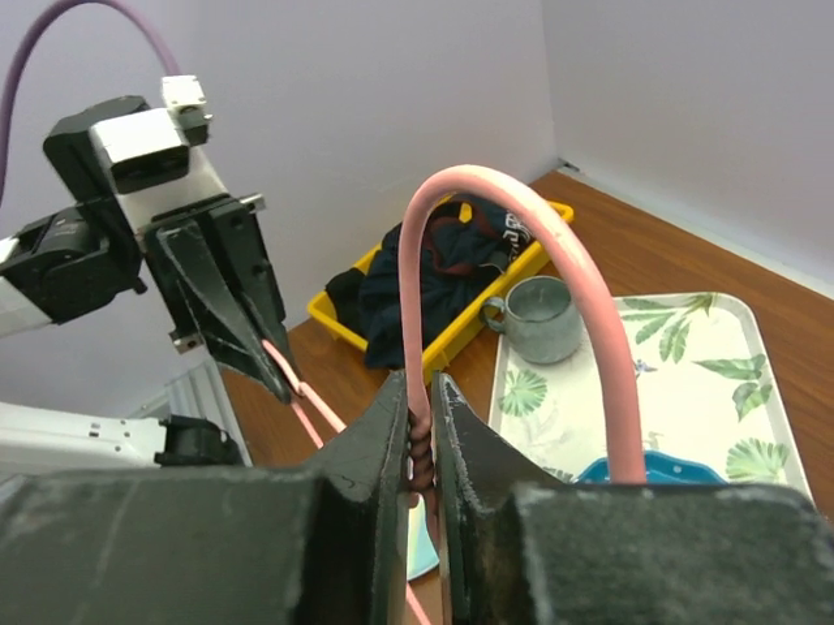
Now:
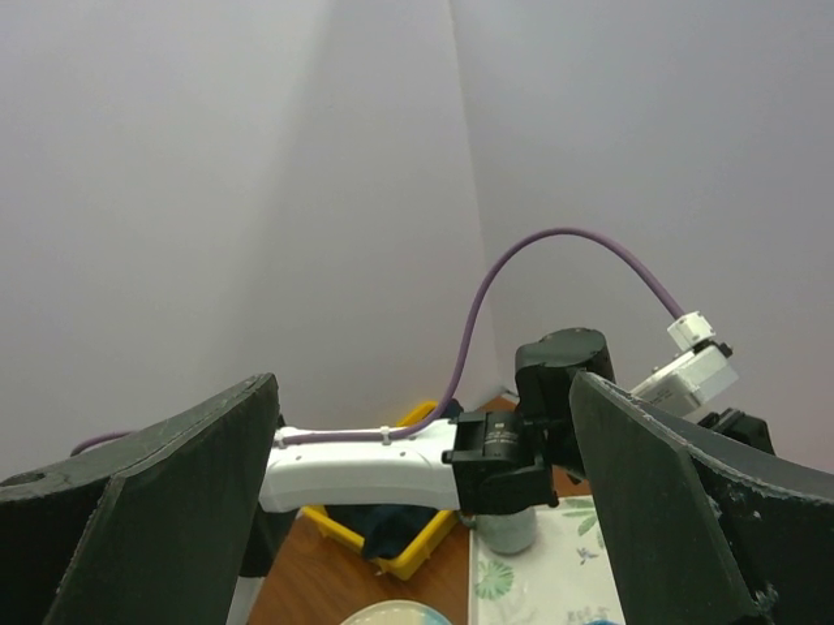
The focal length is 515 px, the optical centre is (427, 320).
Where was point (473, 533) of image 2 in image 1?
[503, 339]
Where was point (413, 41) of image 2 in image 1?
out of view
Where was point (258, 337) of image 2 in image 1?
[218, 99]
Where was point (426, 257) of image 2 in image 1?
out of view
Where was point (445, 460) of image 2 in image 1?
moved
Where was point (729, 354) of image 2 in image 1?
moved
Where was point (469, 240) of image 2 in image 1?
out of view
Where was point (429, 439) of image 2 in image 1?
moved
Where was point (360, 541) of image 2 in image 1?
[364, 345]
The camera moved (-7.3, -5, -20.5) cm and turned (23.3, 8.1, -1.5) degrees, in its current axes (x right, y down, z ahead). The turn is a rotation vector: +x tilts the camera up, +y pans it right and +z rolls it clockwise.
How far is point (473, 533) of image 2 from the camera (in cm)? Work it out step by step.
In image 1: (503, 339)
Lens distortion: small
With the camera's turn undone = (503, 339) rotated by (-23.3, -8.1, 1.5) degrees = (429, 565)
Shift in x = 429 - 473 = -44 px
Pixels from centre = 429 - 427 = 2 px
Depth = (focal length × move right - pixels from centre × move ahead) / shift = (515 × (-7.3) - 2 × (-20.5)) / (-44) = (-3759.5 - (-41)) / (-44) = -3718.5 / (-44) = 84.5 cm
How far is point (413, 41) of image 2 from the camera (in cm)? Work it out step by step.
In image 1: out of view, so can't triangulate
Depth ≈ 92.9 cm
